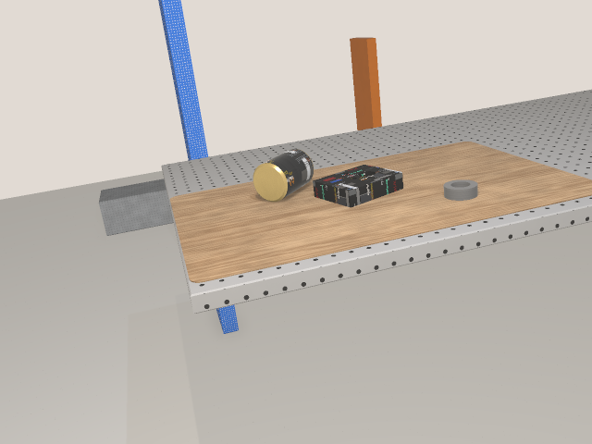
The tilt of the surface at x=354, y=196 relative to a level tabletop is 89 deg.
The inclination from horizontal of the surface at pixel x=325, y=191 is 90 deg.
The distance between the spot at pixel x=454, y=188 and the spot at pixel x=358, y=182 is 162 millimetres.
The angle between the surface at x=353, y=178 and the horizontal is 1 deg.
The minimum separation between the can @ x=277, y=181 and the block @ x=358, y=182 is 30 millimetres.
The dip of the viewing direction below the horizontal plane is 20 deg.
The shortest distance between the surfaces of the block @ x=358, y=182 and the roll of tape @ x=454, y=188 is 83 millimetres.
